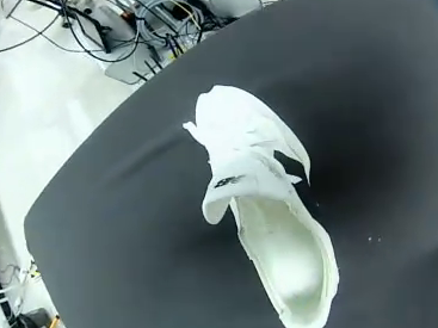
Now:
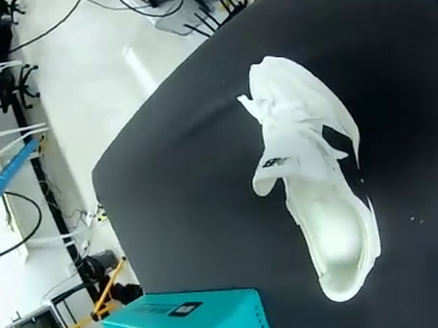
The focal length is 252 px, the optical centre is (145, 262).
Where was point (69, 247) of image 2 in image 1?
[3, 304]
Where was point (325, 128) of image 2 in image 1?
[276, 152]
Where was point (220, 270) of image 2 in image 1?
[160, 322]
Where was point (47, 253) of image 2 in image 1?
out of view
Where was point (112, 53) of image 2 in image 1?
[58, 101]
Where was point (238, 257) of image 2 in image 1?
[179, 306]
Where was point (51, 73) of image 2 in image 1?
out of view
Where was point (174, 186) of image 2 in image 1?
[108, 233]
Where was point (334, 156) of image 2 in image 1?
[288, 180]
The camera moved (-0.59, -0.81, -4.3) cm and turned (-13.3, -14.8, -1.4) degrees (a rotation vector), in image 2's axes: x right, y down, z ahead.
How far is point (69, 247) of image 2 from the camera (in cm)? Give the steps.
Same point in image 1: (3, 304)
Lens distortion: too large to triangulate
Estimated depth: about 318.5 cm
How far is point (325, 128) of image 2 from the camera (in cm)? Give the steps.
Same point in image 1: (276, 152)
Lens distortion: too large to triangulate
Estimated depth: about 18.3 cm
